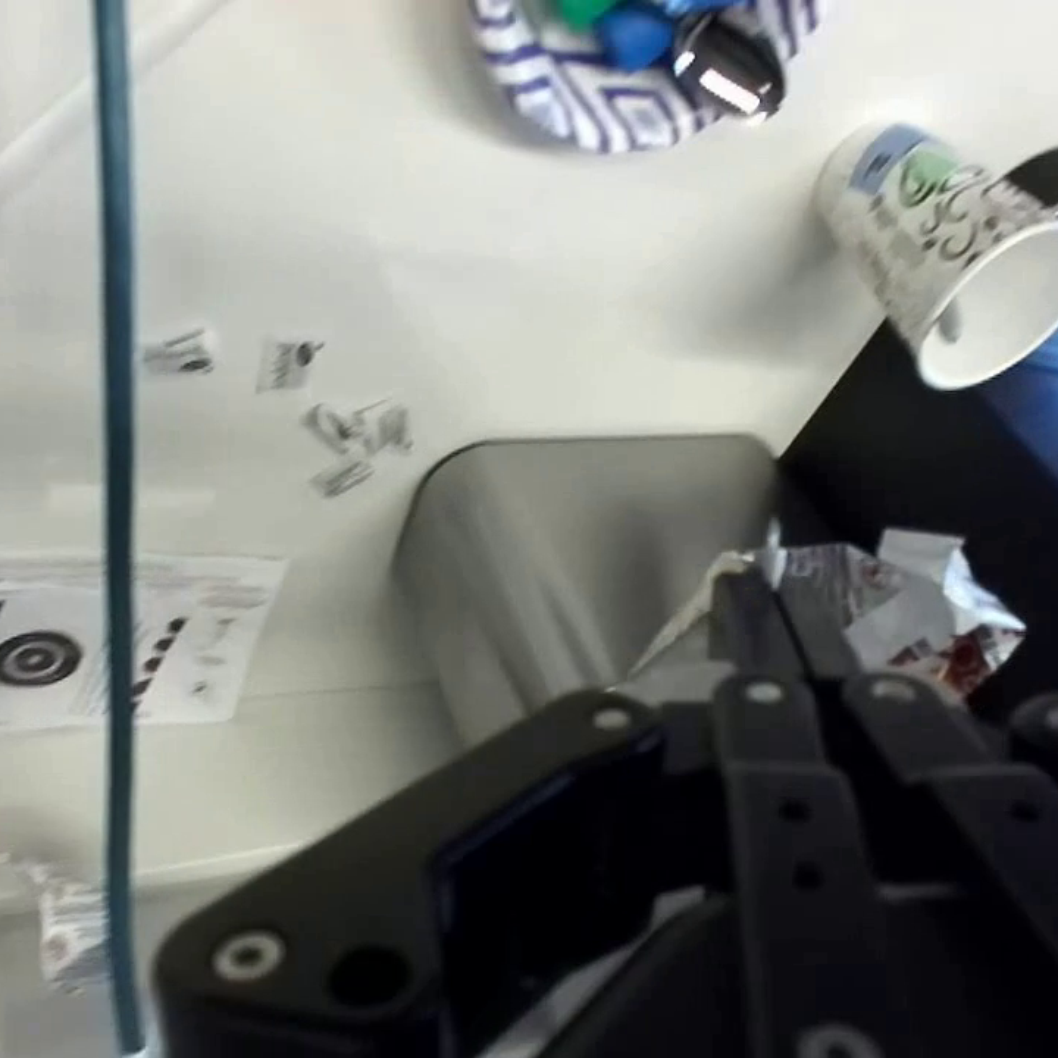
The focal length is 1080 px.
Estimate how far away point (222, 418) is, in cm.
47.2
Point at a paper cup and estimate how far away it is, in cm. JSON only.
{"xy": [972, 259], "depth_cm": 45.1}
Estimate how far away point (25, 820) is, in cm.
57.6
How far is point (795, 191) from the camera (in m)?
0.51
